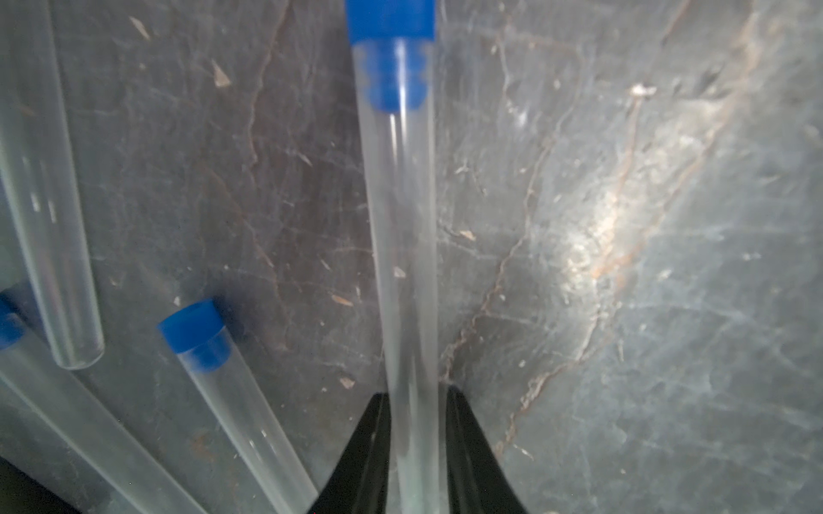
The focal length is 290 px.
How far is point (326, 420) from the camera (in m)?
0.110
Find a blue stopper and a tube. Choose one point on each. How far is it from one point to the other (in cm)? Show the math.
Blue stopper: at (190, 329), depth ≈ 9.4 cm
Tube: at (127, 472), depth ≈ 14.3 cm
Offset across the image ≈ 10.6 cm
Depth offset = 14.3 - 9.4 = 4.9 cm
Total distance = √(offset across the image² + depth offset²) = √(10.6² + 4.9²) = 11.7 cm
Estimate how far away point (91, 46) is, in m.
0.080
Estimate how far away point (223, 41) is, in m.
0.073
